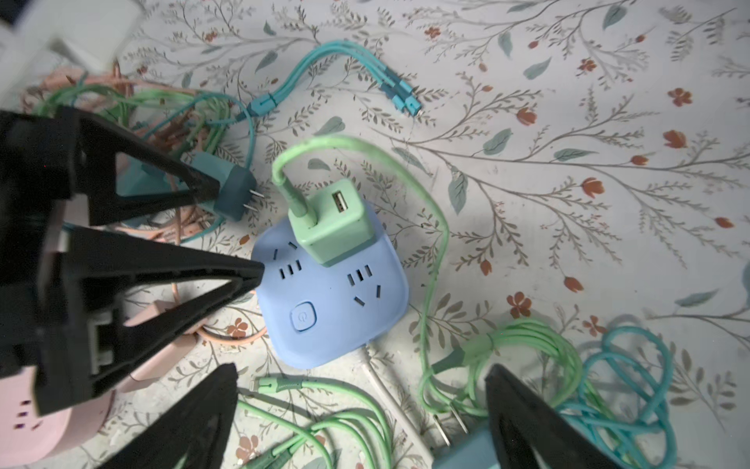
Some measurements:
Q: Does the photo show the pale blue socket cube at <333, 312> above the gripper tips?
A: Yes.
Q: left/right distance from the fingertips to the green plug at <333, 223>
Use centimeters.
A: Something like 1.3 centimeters left.
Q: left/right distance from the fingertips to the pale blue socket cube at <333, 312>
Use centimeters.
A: Something like 1.7 centimeters left.
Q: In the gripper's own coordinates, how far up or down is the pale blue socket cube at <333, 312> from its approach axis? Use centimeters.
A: It's 3.4 centimeters down.
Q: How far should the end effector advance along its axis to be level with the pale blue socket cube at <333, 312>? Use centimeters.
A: Estimated 6.7 centimeters.
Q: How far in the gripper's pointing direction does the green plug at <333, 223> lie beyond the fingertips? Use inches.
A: 2.4 inches more.
